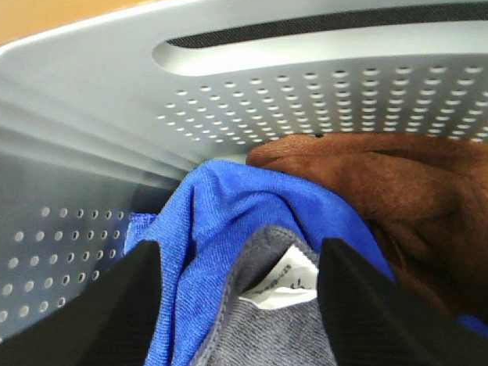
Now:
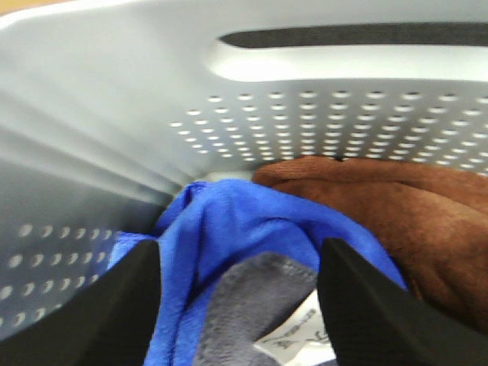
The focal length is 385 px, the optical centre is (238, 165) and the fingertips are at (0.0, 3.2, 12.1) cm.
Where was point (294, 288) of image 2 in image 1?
[273, 248]
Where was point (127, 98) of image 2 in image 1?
[112, 99]
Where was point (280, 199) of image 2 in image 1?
[258, 175]
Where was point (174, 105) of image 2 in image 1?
[152, 101]
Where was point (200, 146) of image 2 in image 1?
[191, 134]
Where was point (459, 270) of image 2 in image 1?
[434, 228]
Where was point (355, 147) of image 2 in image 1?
[326, 123]
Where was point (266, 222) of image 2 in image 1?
[249, 195]
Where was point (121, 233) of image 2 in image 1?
[133, 214]
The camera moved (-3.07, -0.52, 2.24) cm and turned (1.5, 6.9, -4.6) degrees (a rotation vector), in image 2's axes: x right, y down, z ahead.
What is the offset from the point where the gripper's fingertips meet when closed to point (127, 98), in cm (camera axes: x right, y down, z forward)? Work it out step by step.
Match in image 1: (112, 99)
Lens distortion: small
With the camera's turn undone = (112, 99) rotated by (-1.5, -6.9, 4.6) degrees = (65, 94)
Disparity in x = 65 − 127 = -62 px
Pixels from centre = 65 − 238 = -173 px
Depth = (focal length × move right − pixels from centre × move ahead) ÷ disparity = (385 × (-3.07) − (-173) × 2.24) ÷ (-62) = (-1181.95 − (-387.52)) ÷ (-62) = -794.43 ÷ (-62) = 12.8 cm
Right of the camera = (x − centre x) × depth ÷ focal length = (127 − 238) × 12.8 ÷ 385 = -3.7 cm
Down from the camera = (y − centre y) × depth ÷ focal length = (98 − 165) × 12.8 ÷ 385 = -2.2 cm
Offset = (right, down, depth) − fingertips = (-3.7, -2.2, 12.8) − (0.0, 3.2, 12.1) = (-3.7, -5.4, 0.7) cm
Between the fingers? no
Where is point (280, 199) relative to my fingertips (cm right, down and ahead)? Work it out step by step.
Match in image 1: (258, 175)
Lens distortion: small
With the camera's turn undone = (258, 175) rotated by (-1.5, -6.9, 4.6) degrees = (210, 185)
Disparity in x = 210 − 280 = -70 px
Pixels from centre = 210 − 238 = -28 px
Depth = (focal length × move right − pixels from centre × move ahead) ÷ disparity = (385 × (-3.07) − (-28) × 2.24) ÷ (-70) = (-1181.95 − (-62.72)) ÷ (-70) = -1119.23 ÷ (-70) = 16.0 cm
Right of the camera = (x − centre x) × depth ÷ focal length = (280 − 238) × 16.0 ÷ 385 = 1.7 cm
Down from the camera = (y − centre y) × depth ÷ focal length = (199 − 165) × 16.0 ÷ 385 = 1.4 cm
Offset = (right, down, depth) − fingertips = (1.7, 1.4, 16.0) − (0.0, 3.2, 12.1) = (1.7, -1.8, 3.9) cm
Between the fingers? no
